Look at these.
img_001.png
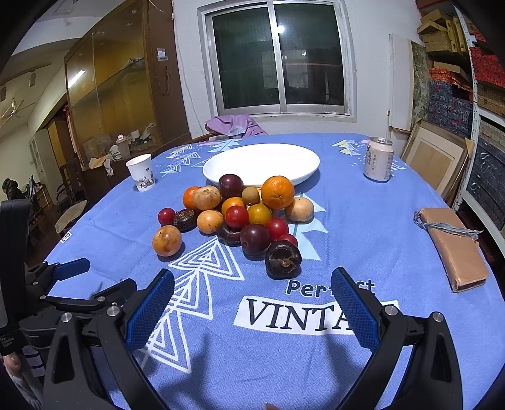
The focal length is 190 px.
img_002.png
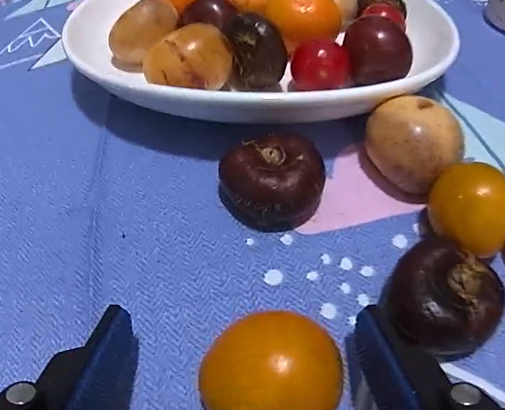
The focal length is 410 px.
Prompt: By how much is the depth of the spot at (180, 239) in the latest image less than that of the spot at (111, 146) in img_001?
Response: 133.4 centimetres

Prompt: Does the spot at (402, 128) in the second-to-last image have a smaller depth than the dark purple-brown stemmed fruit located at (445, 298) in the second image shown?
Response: no

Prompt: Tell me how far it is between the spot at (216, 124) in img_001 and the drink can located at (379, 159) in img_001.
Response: approximately 116.0 centimetres

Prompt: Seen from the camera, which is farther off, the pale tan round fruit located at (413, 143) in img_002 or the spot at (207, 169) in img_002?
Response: the spot at (207, 169) in img_002

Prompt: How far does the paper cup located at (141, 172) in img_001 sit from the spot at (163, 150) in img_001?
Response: approximately 91.0 centimetres

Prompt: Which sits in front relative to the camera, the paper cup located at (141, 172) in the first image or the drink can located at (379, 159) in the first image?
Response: the drink can

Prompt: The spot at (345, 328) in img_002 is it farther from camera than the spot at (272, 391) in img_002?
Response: yes

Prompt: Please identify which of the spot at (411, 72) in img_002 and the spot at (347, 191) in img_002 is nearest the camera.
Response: the spot at (347, 191) in img_002

